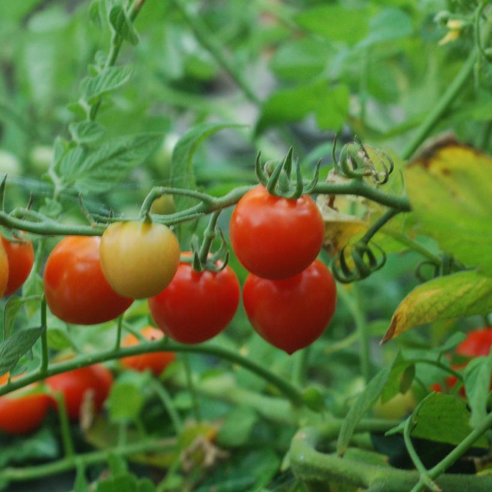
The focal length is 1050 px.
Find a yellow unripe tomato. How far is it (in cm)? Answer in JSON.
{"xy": [138, 257], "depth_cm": 32.8}
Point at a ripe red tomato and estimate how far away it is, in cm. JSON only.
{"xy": [276, 234], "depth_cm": 34.0}
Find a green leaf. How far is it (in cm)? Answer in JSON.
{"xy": [363, 405], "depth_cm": 37.8}
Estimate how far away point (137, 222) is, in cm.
33.3
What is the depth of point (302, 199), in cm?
34.5
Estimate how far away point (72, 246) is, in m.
0.368
